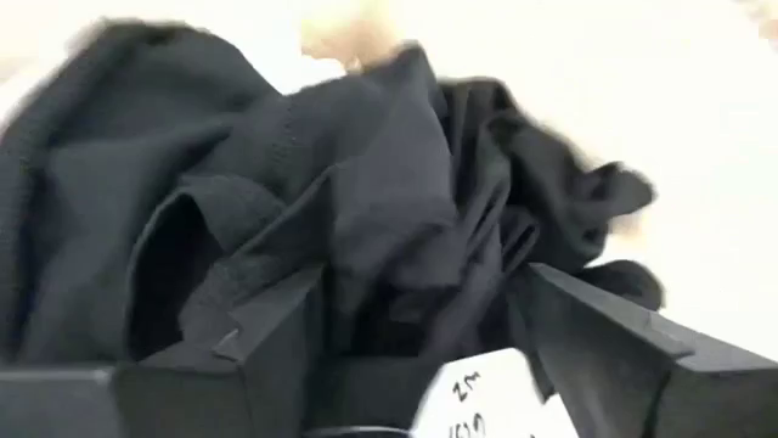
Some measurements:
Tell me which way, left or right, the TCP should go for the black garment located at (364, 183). left
